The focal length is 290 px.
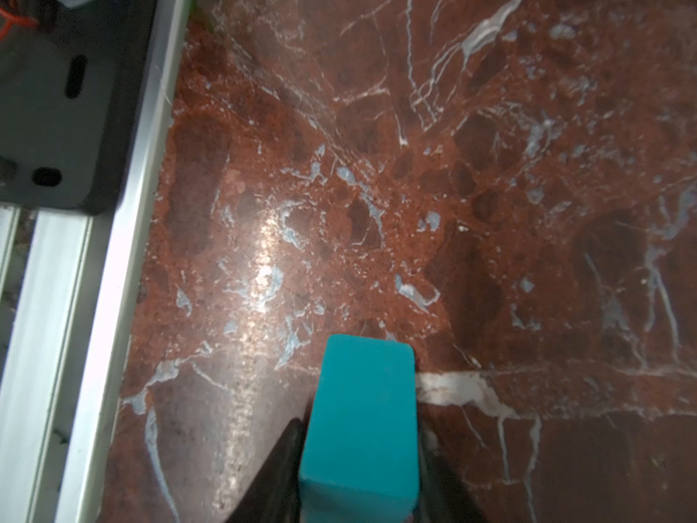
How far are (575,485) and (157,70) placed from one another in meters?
0.202

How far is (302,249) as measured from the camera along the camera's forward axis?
0.351ft

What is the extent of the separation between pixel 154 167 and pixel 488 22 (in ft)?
0.448

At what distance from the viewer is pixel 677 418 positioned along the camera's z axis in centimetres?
9.4

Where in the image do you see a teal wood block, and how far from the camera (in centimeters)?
[363, 430], 8.0 centimeters

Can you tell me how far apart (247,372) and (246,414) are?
13mm

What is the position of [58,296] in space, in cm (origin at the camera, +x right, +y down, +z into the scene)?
(-10.7, 1.2, 11.0)

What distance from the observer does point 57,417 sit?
0.106m

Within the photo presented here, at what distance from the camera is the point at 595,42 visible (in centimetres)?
10.8

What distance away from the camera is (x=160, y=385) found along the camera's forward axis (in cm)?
10.5

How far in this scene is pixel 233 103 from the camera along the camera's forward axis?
11.4 centimetres

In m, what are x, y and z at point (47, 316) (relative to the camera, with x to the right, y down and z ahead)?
(-0.110, 0.019, 0.109)

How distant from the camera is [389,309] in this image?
0.337ft

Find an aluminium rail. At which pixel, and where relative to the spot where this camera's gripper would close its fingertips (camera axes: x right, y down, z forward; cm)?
[94, 271], offset (-9.5, -4.8, 1.8)

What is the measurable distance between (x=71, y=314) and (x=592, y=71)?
0.682ft

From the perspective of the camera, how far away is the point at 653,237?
100mm
